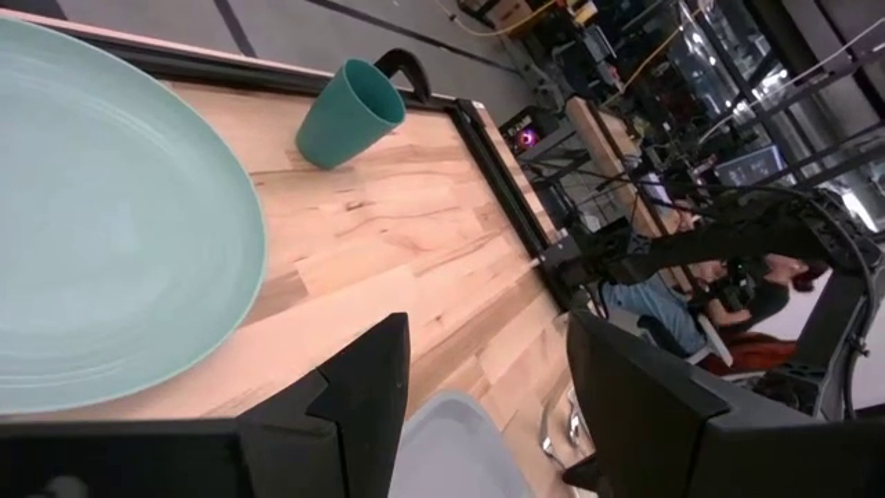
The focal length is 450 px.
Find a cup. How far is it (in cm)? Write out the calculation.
Position in the image: (346, 114)
Edge pixels: (335, 74), (382, 136)
Apparent size = √((382 − 335)² + (136 − 74)²) = 78 px
Actual size ≈ 7.1 cm
Distance = focal length × actual size / apparent size = 450 × 7.1 / 78 = 41.0 cm
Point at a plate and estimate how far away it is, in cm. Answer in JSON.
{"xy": [112, 237], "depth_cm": 30.5}
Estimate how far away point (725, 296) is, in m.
1.769
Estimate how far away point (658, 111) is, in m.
4.207
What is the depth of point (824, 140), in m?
3.948
